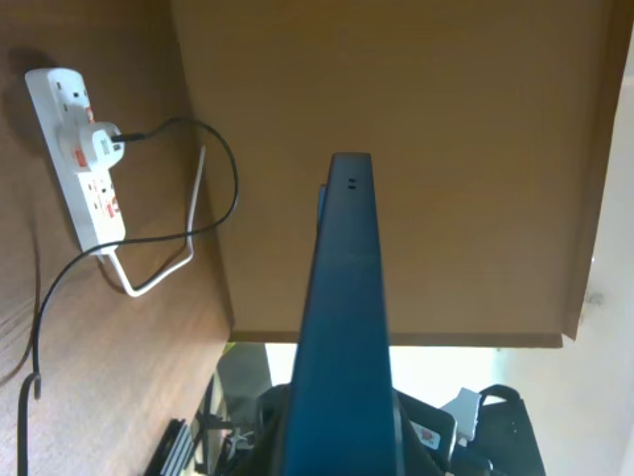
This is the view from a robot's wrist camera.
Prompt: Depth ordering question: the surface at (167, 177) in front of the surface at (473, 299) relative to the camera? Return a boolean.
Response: true

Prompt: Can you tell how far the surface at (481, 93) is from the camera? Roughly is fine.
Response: about 759 millimetres

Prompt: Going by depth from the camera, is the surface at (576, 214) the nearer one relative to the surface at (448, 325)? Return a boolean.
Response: true

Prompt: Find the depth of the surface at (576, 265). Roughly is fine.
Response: about 852 millimetres

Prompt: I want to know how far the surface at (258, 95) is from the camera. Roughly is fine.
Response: about 831 millimetres

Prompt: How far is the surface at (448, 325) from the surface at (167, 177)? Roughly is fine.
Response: about 673 millimetres

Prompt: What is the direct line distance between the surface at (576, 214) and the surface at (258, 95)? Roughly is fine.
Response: about 671 millimetres

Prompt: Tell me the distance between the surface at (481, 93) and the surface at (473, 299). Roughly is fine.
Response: about 439 millimetres

